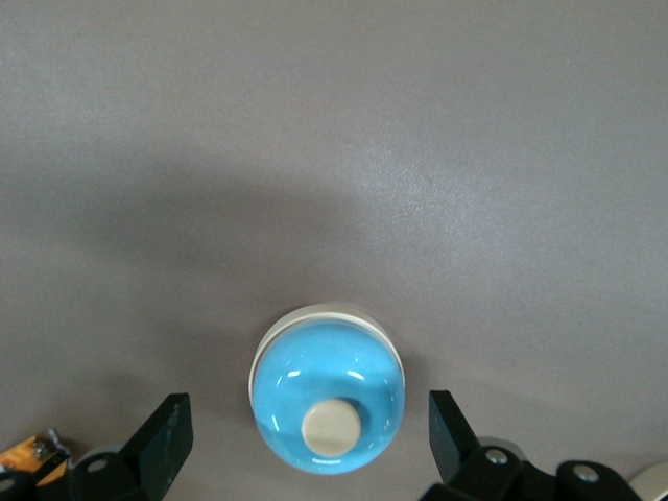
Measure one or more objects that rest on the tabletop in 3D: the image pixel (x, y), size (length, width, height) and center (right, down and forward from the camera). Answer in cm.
1. blue lidded bowl: [327, 382]; [5.5, 5.4, 3.9]; [-0.2, 5.2, 15.5] cm

